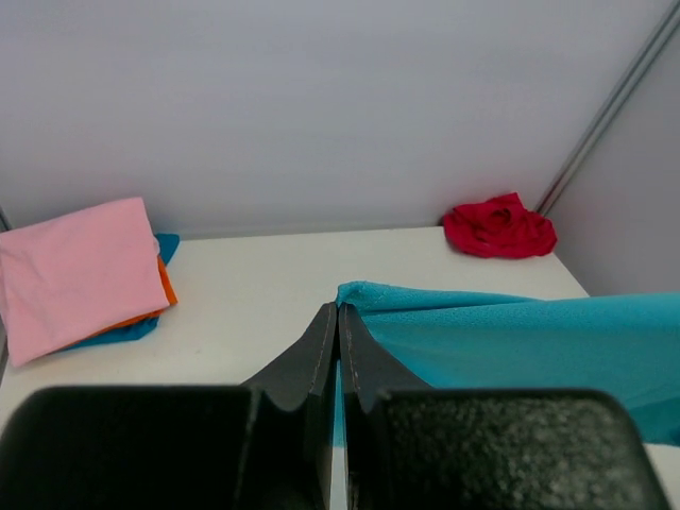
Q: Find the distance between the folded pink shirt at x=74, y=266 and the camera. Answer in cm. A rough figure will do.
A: Approx. 62 centimetres.
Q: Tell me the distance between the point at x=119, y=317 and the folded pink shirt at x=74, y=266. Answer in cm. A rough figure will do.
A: Approx. 11 centimetres.
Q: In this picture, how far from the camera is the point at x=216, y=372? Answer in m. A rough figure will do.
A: Approx. 0.64 metres.
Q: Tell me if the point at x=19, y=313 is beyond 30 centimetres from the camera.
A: Yes.
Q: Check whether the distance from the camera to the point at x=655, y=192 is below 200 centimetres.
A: Yes.
